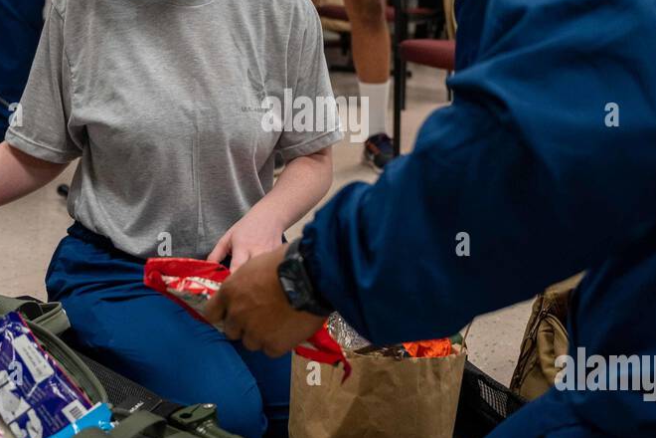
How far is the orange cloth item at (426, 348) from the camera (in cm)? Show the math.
Opposite edges: (404, 351), (455, 346)
Physical size ~ 7.5 cm
Apparent size = sqrt((455 - 404)**2 + (351 - 346)**2) = 51 px
Focal length ~ 1160 px
Distance = focal length * physical size / apparent size = 1160 * 7.5 / 51 = 170.6 cm
